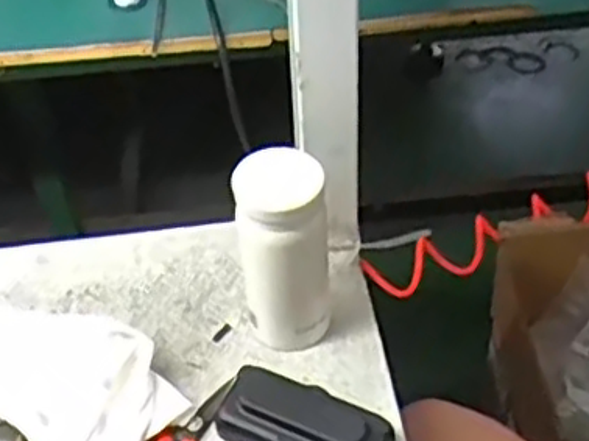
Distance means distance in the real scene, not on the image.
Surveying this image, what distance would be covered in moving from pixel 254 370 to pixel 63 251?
7.46 inches

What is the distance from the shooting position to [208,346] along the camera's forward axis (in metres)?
0.619

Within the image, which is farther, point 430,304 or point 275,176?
point 430,304

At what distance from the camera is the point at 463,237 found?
1529mm

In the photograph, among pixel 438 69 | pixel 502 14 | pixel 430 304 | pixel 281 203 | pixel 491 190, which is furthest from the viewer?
pixel 438 69

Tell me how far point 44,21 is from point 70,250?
0.580ft

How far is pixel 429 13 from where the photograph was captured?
661 mm

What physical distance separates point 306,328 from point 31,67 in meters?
0.271

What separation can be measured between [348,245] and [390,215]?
82.7cm

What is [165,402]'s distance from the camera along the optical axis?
0.567 m

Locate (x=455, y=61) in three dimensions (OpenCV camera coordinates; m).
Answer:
(0.352, -0.347, 1.949)

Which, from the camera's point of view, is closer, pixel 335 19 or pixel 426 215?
pixel 335 19

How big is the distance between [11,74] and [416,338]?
782mm

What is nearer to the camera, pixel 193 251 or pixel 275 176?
pixel 275 176

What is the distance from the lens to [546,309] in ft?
3.858

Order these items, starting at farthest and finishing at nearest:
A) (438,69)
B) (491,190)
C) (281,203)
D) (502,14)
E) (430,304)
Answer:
(438,69) > (491,190) > (430,304) > (502,14) > (281,203)

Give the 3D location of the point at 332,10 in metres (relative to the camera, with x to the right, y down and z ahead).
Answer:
(0.023, -0.125, 0.529)

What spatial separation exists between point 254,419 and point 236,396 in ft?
0.063

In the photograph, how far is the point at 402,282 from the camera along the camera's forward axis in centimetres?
119.6

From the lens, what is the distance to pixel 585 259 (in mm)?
1143

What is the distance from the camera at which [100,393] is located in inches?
21.76

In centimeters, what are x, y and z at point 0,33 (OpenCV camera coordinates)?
(-22.5, -14.3, 68.7)

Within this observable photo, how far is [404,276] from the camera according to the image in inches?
46.82
